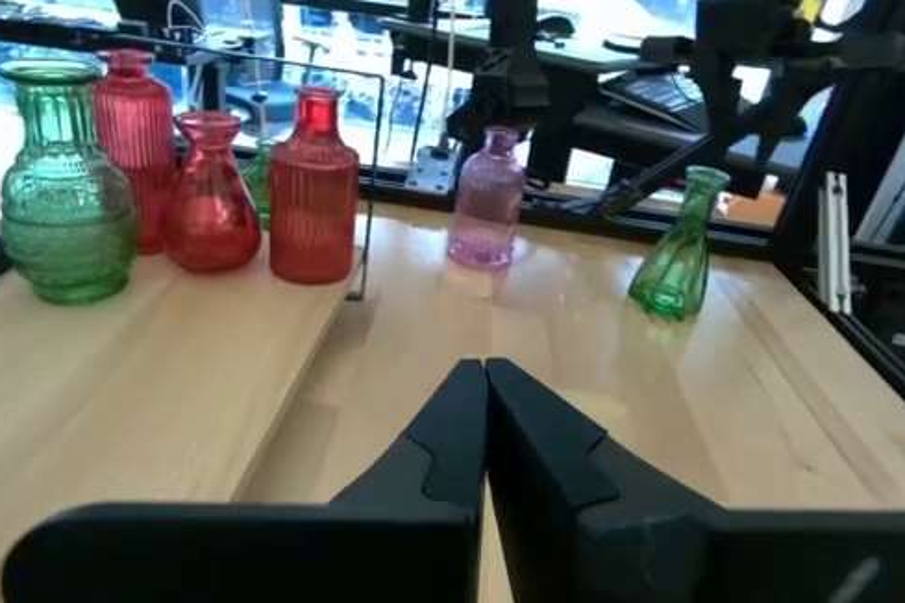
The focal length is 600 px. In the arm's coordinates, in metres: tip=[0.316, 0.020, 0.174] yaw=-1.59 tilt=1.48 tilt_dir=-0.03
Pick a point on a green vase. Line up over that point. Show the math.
Green vase: pixel (67, 224)
Where the gripper would land: below the image
Gap right in the image ≈ -0.201 m
Gap up in the image ≈ 0.221 m
Image right, in the arm's axes = (cos(yaw), sin(yaw)) = (cos(-1.59), sin(-1.59)) = (-0.019, -1.000)
Image up, in the arm's axes = (-sin(yaw), cos(yaw)) = (1.000, -0.019)
Move = gap right × image right + gap up × image up = -0.201 × (-0.019, -1.000) + 0.221 × (1.000, -0.019) = (0.225, 0.197) m
Goal = tip + move = (0.316, 0.020) + (0.225, 0.197) = (0.541, 0.217) m
Distance to move = √(0.225² + 0.197²) = 0.299 m
Lined up to begin with (within 0.02 m)? 0.299 ≥ 0.02, so no
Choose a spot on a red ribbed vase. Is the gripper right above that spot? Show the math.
Red ribbed vase: pixel (132, 97)
Where the gripper would land: below the image
Gap right in the image ≈ -0.201 m
Gap up in the image ≈ 0.308 m
Image right, in the arm's axes = (cos(yaw), sin(yaw)) = (cos(-1.59), sin(-1.59)) = (-0.019, -1.000)
Image up, in the arm's axes = (-sin(yaw), cos(yaw)) = (1.000, -0.019)
Move = gap right × image right + gap up × image up = -0.201 × (-0.019, -1.000) + 0.308 × (1.000, -0.019) = (0.312, 0.195) m
Goal = tip + move = (0.316, 0.020) + (0.312, 0.195) = (0.628, 0.215) m
Distance to move = √(0.312² + 0.195²) = 0.368 m
Lined up (within 0.02 m)? 0.368 ≥ 0.02, so no
